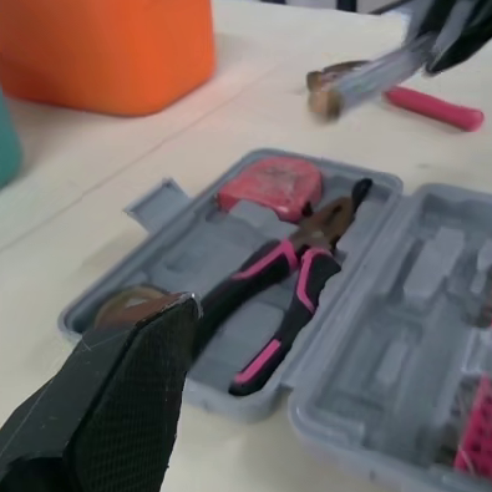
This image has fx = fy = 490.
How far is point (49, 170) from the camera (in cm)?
40.0
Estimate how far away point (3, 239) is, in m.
0.331
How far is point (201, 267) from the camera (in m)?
0.285
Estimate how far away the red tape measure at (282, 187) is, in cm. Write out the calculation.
Physical size ≈ 6.0 cm
Edge pixels: (234, 179), (320, 195)
Size in the image = √((320 − 234)² + (195 − 179)²) = 87 px
Depth = focal length × physical size / size in the image = 490 × 6.0 / 87 = 33.8 cm
